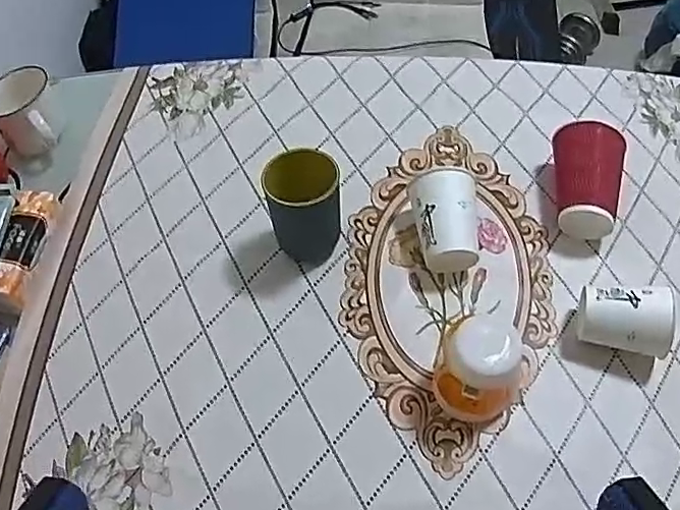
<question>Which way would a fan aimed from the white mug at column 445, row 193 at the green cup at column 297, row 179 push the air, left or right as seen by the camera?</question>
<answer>Left.</answer>
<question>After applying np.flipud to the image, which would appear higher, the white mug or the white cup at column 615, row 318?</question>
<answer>The white cup.</answer>
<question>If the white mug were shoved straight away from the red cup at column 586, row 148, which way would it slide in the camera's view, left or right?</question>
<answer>Left.</answer>
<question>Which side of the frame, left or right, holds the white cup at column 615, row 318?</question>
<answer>Right.</answer>
